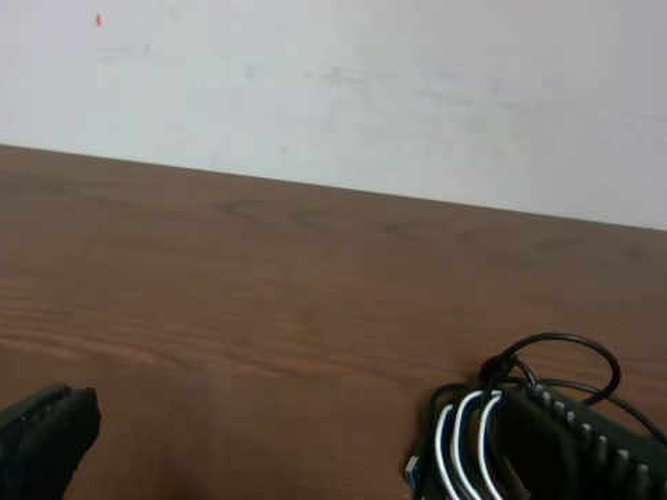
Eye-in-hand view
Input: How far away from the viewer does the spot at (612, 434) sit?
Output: 74 mm
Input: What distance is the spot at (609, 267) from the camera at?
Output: 562 mm
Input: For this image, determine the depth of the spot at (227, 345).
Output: 333 mm
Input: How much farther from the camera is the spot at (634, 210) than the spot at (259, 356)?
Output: 351 mm
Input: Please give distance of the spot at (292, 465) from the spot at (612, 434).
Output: 222 mm
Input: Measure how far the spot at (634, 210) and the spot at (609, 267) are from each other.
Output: 177 mm
